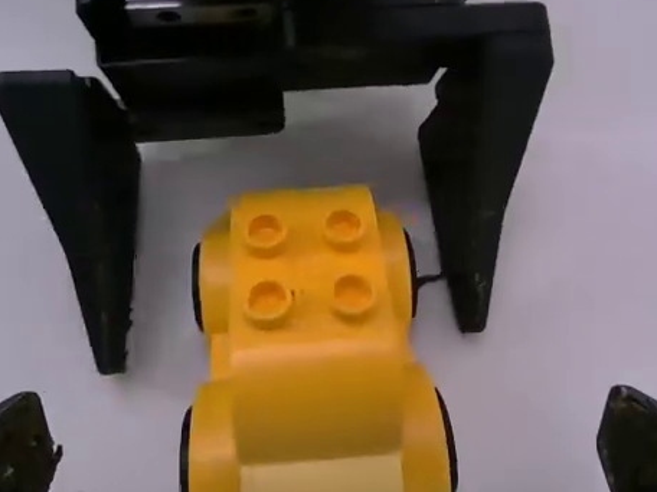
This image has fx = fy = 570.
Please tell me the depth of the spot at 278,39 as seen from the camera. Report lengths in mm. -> Estimated at 143 millimeters.
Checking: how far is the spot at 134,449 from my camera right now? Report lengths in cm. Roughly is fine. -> 15 centimeters or so.
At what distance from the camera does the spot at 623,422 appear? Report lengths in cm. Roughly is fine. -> It's roughly 9 centimeters from the lens.
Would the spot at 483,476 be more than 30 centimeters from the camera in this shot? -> no
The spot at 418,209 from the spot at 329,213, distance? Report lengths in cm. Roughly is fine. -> The distance is about 8 centimeters.
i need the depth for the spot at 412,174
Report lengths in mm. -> Maybe 203 millimeters.
